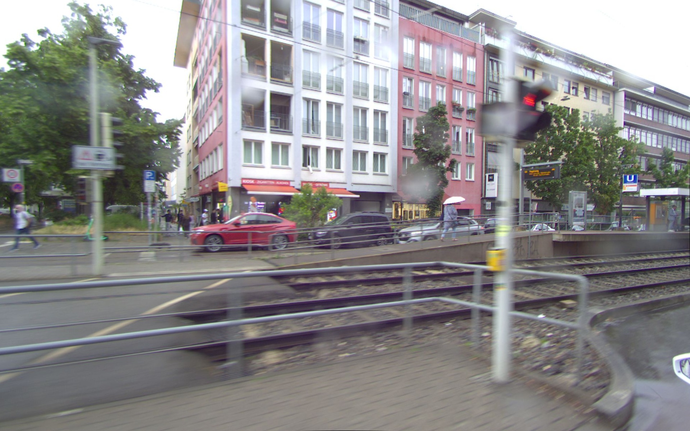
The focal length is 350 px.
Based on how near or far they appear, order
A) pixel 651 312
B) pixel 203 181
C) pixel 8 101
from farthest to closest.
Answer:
pixel 203 181 > pixel 8 101 > pixel 651 312

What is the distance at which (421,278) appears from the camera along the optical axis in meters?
9.38

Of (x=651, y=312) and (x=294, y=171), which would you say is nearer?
(x=651, y=312)

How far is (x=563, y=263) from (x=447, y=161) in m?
17.9

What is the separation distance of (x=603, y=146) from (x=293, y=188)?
3141 cm

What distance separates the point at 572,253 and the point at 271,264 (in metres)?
14.7

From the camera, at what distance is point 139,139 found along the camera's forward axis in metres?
22.9

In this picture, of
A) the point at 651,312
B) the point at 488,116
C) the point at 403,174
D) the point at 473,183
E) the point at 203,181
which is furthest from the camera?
the point at 473,183

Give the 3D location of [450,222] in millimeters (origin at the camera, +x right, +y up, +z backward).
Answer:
(4178, -181, -14441)

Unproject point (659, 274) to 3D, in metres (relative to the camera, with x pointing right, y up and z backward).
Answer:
(9.95, -1.73, -11.28)

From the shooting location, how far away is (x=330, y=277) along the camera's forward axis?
30.8 ft

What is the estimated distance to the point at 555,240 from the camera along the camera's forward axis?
17.0 metres

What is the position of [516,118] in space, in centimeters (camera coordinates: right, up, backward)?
(153, 86, -320)

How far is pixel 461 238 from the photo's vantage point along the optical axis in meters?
14.2

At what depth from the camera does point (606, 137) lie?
33726mm

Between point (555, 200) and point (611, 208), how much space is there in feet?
58.6

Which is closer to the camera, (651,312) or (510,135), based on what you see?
(510,135)

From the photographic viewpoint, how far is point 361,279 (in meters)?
8.76

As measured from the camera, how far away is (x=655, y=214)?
24735mm

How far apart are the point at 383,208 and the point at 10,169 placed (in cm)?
2112

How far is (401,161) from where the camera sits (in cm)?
2772

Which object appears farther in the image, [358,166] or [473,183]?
[473,183]

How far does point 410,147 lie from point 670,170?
36278mm
